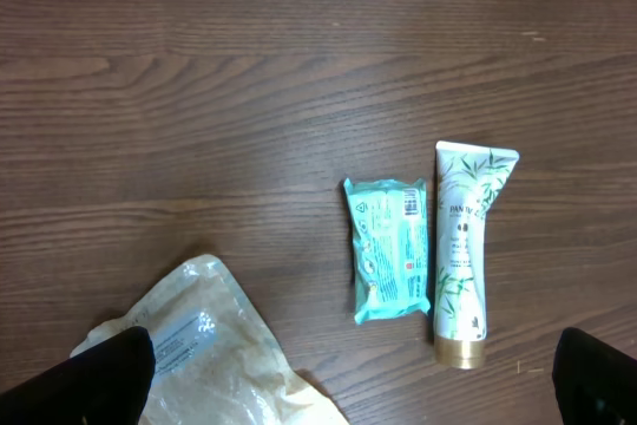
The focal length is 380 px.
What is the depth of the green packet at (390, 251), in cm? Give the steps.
True span ≈ 12.5 cm
Opposite edges: (384, 181), (396, 316)
Span in pixels = sqrt((396 - 384)^2 + (316 - 181)^2) = 136 px
Distance = focal length * true span / span in pixels = 380 * 12.5 / 136 = 34.9 cm
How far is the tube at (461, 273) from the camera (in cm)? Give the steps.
True span ≈ 20.9 cm
Opposite edges: (451, 365), (477, 146)
Span in pixels = sqrt((477 - 451)^2 + (365 - 146)^2) = 221 px
Distance = focal length * true span / span in pixels = 380 * 20.9 / 221 = 35.9 cm
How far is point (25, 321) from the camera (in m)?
0.313
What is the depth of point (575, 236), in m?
0.420
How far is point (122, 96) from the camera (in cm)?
32.3
